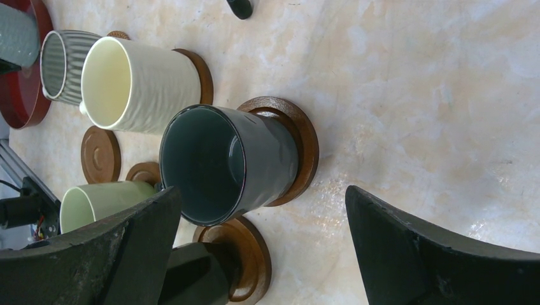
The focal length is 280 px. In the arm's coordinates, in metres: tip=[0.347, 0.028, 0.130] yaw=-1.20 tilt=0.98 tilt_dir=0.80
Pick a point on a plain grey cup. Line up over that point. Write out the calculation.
Plain grey cup: at (68, 44)
Spot straight below the gripper: (333, 175)
Gap right in the picture ≈ -0.308 m
Gap up in the picture ≈ 0.152 m
Picture right, in the arm's axes = (cos(yaw), sin(yaw)) = (cos(-1.20), sin(-1.20)) = (0.362, -0.932)
Picture up, in the arm's axes = (-sin(yaw), cos(yaw)) = (0.932, 0.362)
Move = gap right × picture right + gap up × picture up = -0.308 × (0.362, -0.932) + 0.152 × (0.932, 0.362) = (0.030, 0.342) m
New position = tip + move = (0.347, 0.028) + (0.030, 0.342) = (0.377, 0.370) m
Distance to move = √(0.030² + 0.342²) = 0.343 m
Lined up before moving (within 0.02 m)? 0.343 ≥ 0.02, so no
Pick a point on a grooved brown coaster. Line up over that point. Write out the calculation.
Grooved brown coaster: at (100, 149)
Spot straight below the gripper: (333, 175)
Gap right in the picture ≈ -0.391 m
Gap up in the picture ≈ 0.022 m
Picture right, in the arm's axes = (cos(yaw), sin(yaw)) = (cos(-1.20), sin(-1.20)) = (0.362, -0.932)
Picture up, in the arm's axes = (-sin(yaw), cos(yaw)) = (0.932, 0.362)
Move = gap right × picture right + gap up × picture up = -0.391 × (0.362, -0.932) + 0.022 × (0.932, 0.362) = (-0.121, 0.372) m
New position = tip + move = (0.347, 0.028) + (-0.121, 0.372) = (0.226, 0.400) m
Distance to move = √((-0.121)² + 0.372²) = 0.391 m
Lined up before moving (within 0.02 m)? 0.391 ≥ 0.02, so no
